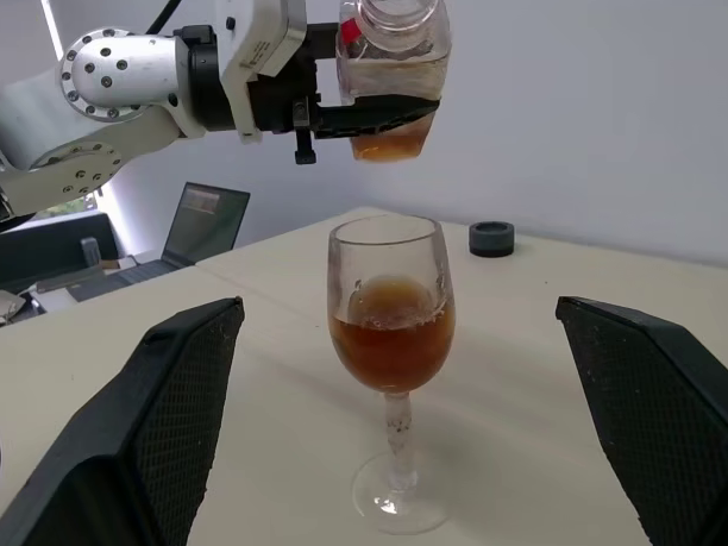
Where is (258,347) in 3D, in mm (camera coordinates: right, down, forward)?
(-109, 77, 479)

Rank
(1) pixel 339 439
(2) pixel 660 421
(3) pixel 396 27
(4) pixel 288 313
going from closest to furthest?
(2) pixel 660 421, (3) pixel 396 27, (1) pixel 339 439, (4) pixel 288 313

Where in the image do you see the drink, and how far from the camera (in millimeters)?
[388,144], 284 millimeters

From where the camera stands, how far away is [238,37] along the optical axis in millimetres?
209

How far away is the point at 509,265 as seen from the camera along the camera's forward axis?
617 millimetres

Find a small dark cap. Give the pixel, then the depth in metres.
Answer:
[493,238], 0.641 metres

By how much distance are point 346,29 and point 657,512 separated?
0.24 meters

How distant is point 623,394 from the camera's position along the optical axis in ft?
0.27

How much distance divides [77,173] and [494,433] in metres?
0.32

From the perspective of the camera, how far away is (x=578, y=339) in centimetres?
9.7

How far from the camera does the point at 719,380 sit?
0.07m

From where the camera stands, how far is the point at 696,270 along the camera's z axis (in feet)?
1.79

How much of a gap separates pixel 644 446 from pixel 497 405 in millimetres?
298

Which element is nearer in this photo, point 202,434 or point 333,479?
point 202,434

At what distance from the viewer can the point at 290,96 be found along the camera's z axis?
255mm

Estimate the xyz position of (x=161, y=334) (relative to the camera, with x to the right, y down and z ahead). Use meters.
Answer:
(-0.033, 0.010, 0.075)

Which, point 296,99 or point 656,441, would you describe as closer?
point 656,441

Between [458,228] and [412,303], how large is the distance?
56.0cm

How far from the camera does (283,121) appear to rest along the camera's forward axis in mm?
264
